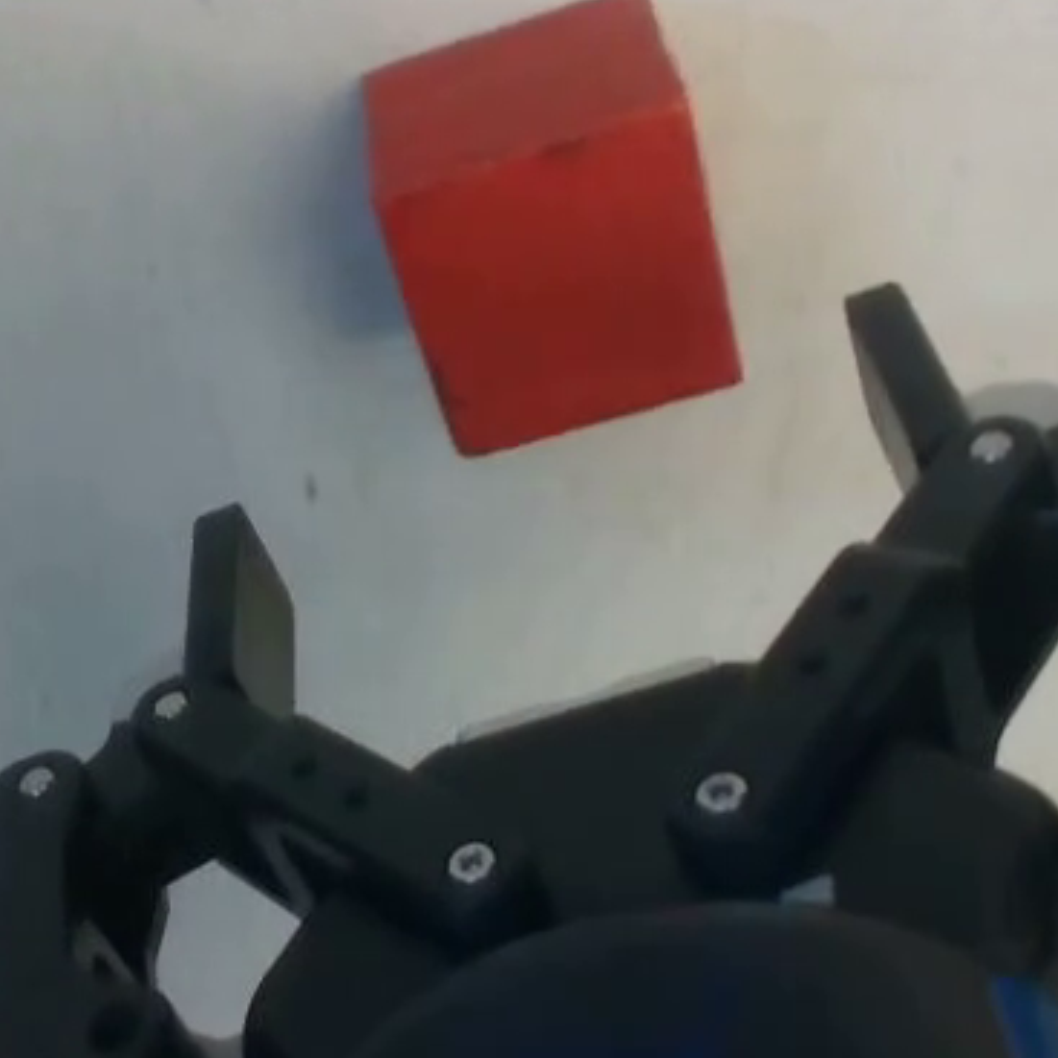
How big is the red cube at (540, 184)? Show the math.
Physical size ~ 6.6 cm
Opposite edges: (498, 33), (605, 416)
Size in the image = sqrt((605 - 498)**2 + (416 - 33)**2) = 398 px
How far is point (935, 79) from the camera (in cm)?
30.3
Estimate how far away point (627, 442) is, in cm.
34.8
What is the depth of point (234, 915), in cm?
43.3
